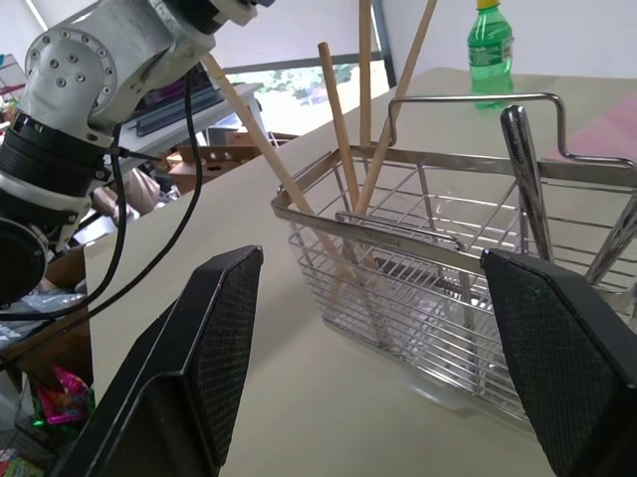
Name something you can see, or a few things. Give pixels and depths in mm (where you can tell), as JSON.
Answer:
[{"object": "green bottle", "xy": [490, 45], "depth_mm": 591}, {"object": "basket", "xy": [418, 299]}]

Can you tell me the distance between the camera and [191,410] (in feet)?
0.197

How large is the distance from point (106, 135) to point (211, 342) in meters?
0.247

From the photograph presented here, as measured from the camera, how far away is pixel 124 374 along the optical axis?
58mm

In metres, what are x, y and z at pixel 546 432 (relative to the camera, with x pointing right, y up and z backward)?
(0.043, -0.036, -0.072)

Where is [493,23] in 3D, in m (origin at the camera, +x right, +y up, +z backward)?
(0.274, 0.324, -0.587)

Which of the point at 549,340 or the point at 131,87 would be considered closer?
the point at 549,340

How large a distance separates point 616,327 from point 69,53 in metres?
0.283

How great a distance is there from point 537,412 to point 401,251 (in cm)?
13.1

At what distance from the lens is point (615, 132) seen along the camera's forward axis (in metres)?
0.434

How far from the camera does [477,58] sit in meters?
0.611

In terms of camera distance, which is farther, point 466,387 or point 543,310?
point 466,387

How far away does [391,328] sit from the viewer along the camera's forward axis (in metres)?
0.301

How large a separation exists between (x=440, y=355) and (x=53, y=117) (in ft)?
0.987

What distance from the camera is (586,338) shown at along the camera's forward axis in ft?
0.202

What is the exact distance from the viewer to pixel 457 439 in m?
0.243

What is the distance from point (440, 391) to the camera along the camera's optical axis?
0.271 m
